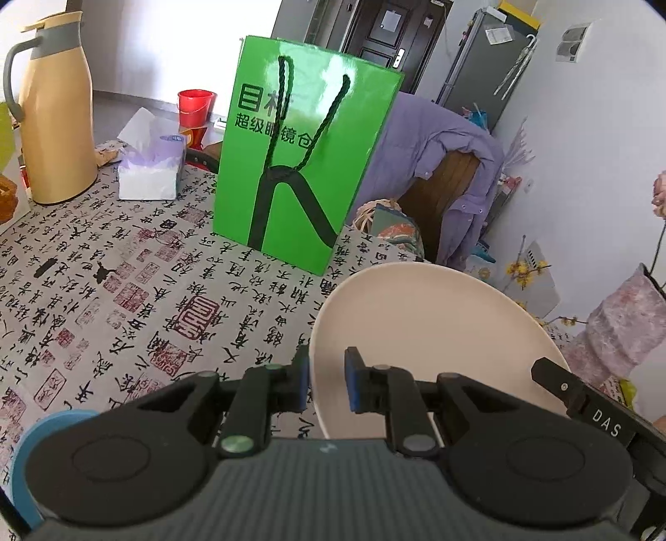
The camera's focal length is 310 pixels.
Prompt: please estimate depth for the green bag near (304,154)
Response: around 33.2cm

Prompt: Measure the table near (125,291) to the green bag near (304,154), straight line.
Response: around 27.0cm

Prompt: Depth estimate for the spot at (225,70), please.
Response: around 223.7cm

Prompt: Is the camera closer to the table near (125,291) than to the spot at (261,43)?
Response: no

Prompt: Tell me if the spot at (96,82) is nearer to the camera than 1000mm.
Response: no

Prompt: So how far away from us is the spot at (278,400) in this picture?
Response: around 9.4cm

